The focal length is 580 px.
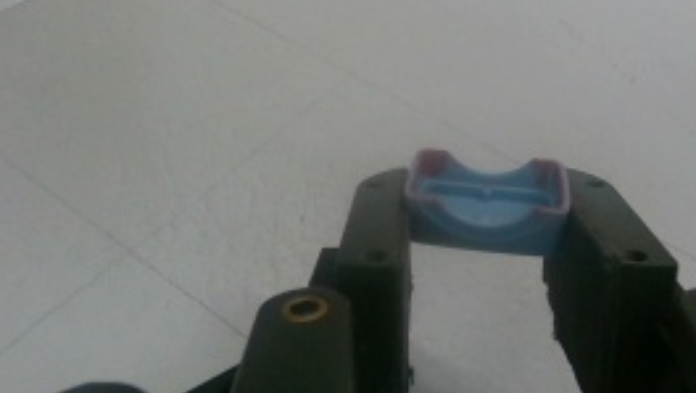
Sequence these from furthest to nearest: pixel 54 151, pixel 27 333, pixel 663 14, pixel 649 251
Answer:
pixel 663 14 → pixel 54 151 → pixel 27 333 → pixel 649 251

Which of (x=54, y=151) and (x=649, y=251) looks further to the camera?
(x=54, y=151)

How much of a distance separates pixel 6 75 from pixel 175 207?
0.248 feet

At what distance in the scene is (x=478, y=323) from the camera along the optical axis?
5.55 inches

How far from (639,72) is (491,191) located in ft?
0.552

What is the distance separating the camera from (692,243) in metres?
0.159

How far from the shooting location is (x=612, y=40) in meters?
0.222

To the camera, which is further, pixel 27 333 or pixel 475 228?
pixel 27 333

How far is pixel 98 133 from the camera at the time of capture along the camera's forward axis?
0.176 meters

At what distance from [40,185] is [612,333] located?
0.148 meters

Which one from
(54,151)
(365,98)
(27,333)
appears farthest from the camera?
(365,98)

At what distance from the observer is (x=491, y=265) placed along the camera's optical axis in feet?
0.498

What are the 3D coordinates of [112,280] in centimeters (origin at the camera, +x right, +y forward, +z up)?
(-5.5, 14.5, -2.0)

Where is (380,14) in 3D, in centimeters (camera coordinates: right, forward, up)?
(1.3, 22.2, 7.1)

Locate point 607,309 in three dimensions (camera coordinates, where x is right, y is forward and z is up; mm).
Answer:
(32, 67, -14)

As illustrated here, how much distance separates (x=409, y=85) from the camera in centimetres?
19.6

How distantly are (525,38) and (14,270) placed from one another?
18.3 cm

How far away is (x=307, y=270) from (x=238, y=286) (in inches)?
0.66

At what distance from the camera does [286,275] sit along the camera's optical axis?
0.148 metres

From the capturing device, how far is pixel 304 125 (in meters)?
0.182

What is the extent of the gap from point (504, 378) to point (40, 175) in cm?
13.2

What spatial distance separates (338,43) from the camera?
0.684 feet

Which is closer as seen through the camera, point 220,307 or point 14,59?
point 220,307
